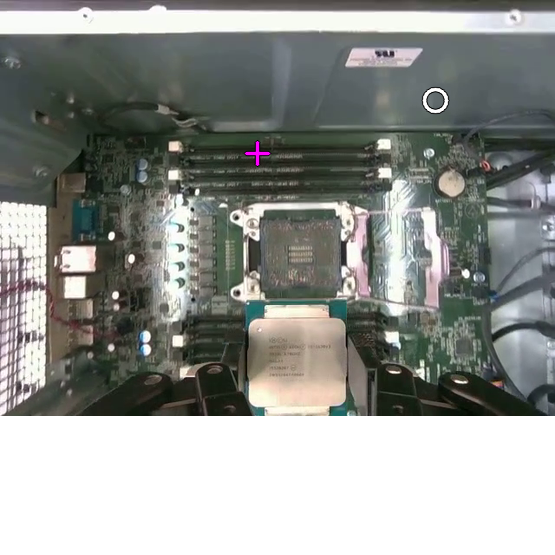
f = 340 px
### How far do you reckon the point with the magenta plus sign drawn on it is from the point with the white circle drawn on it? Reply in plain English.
Going straight from the point with the magenta plus sign drawn on it to the point with the white circle drawn on it covers 125 mm.

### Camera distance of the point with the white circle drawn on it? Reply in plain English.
Along the camera's viewing axis, the point with the white circle drawn on it is 204 mm out.

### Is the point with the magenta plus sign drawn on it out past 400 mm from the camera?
No

